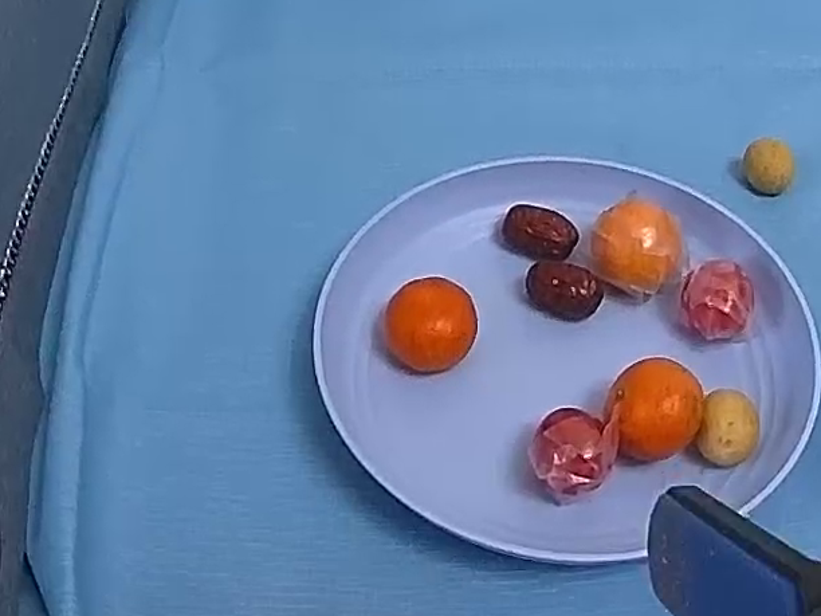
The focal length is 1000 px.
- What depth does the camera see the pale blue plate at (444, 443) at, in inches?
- Somewhere near 14.3 in.
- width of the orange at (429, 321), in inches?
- Maybe 1.4 in.
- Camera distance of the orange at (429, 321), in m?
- Roughly 0.376 m.
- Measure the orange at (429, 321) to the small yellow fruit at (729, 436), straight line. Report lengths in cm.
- Roughly 12.0 cm in a straight line.
